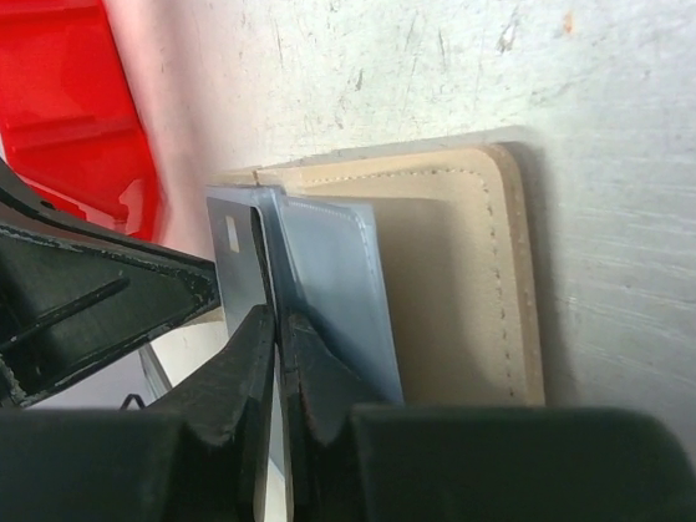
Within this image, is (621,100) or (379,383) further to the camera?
(379,383)

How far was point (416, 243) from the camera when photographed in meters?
0.093

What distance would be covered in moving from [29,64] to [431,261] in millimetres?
311

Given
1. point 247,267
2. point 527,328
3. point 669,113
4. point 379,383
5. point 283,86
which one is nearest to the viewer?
point 669,113

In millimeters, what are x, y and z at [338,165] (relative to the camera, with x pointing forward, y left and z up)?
(113, 2, 20)

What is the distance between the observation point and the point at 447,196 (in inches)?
3.29

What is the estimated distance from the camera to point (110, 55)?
0.325m

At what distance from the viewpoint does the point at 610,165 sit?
2.50 inches

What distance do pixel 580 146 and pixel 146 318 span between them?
16.8cm

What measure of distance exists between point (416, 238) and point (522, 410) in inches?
2.35

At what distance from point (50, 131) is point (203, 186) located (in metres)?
0.130

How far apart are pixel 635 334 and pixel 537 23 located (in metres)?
0.038

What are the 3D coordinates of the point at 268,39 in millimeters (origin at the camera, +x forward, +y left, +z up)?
(132, 20, 55)

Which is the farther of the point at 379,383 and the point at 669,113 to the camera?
the point at 379,383

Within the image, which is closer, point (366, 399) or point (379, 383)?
point (366, 399)

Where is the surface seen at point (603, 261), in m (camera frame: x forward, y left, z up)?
(0.068, -0.030, 0.000)

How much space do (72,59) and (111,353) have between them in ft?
0.706

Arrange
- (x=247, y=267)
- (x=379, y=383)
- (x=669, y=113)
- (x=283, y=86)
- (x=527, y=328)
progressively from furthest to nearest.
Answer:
(x=247, y=267)
(x=283, y=86)
(x=379, y=383)
(x=527, y=328)
(x=669, y=113)

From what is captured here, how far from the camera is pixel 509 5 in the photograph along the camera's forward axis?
0.069 meters

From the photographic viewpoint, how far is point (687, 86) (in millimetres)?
54

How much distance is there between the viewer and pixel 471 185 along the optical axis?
7.9 cm

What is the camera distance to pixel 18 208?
195 millimetres

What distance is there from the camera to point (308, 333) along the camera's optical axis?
0.385ft
